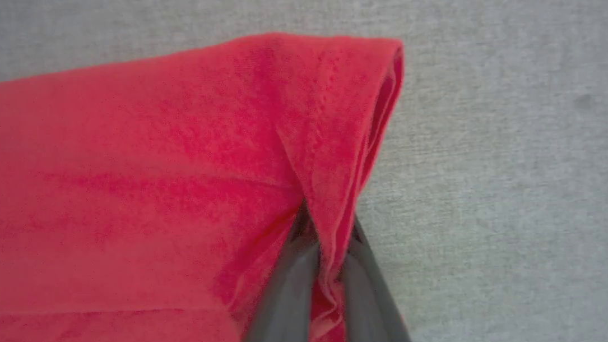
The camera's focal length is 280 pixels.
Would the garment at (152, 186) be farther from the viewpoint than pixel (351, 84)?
Yes
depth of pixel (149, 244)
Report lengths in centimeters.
~10.3 cm
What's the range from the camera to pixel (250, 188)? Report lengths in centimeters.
~9.8 cm
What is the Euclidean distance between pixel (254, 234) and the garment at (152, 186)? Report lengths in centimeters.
~3.9 cm
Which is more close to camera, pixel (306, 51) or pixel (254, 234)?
Pixel (306, 51)
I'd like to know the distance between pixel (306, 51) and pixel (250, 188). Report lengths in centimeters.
~4.9 cm
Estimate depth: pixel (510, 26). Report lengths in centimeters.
~9.7 cm
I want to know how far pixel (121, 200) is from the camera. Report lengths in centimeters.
~10.1 cm
